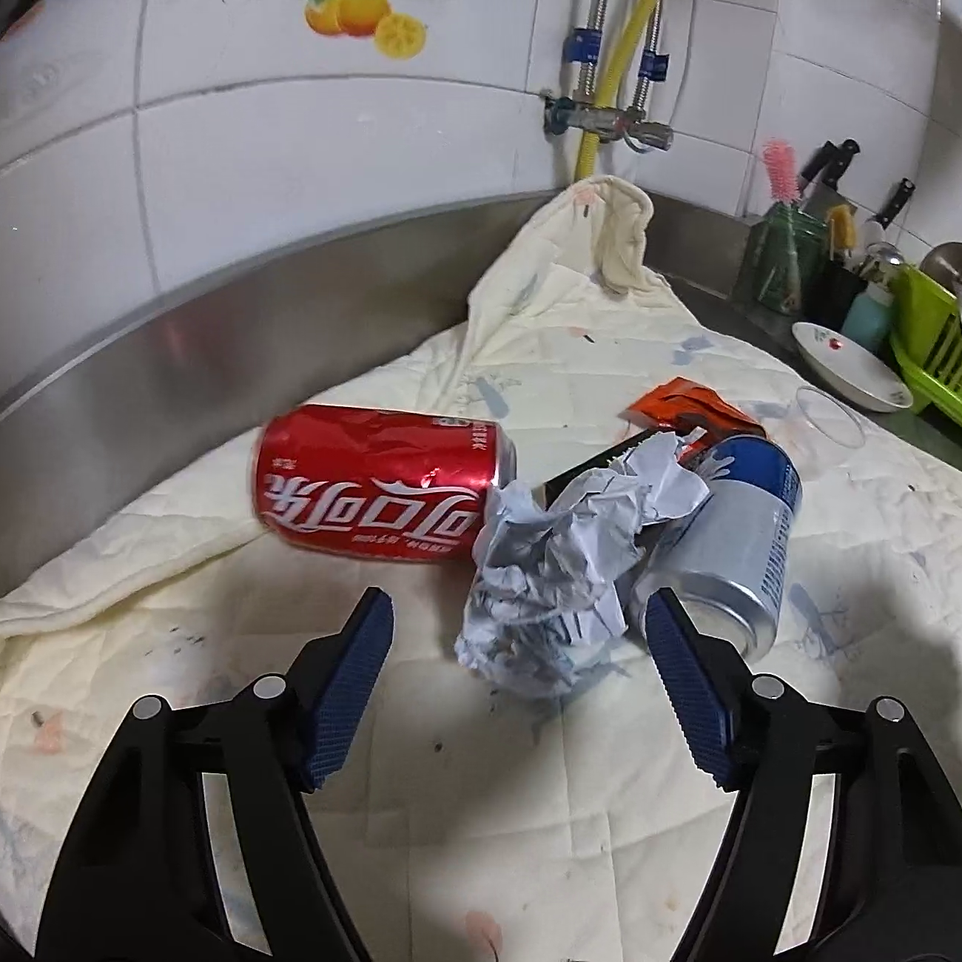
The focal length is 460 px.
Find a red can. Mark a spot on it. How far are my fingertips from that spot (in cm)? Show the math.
Where the fingertips would meet: at (519, 597), depth ≈ 13.1 cm
Red can: at (380, 485), depth ≈ 17.1 cm
Forward = object depth - fingertip depth = 17.1 - 13.1 = 4.0 cm
Right of the fingertips ≈ -5.4 cm
Down from the fingertips ≈ -3.2 cm
Distance = √(forward² + right² + down²) = √(4.0² + (-5.4)² + (-3.2)²) = 7.4 cm
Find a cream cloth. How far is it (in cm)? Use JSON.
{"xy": [517, 814], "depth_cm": 13.5}
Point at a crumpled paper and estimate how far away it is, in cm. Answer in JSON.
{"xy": [564, 558], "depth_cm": 13.4}
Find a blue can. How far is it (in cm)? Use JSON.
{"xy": [731, 539], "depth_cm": 15.9}
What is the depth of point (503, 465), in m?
0.185
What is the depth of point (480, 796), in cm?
13.9
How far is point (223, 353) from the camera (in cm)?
19.9
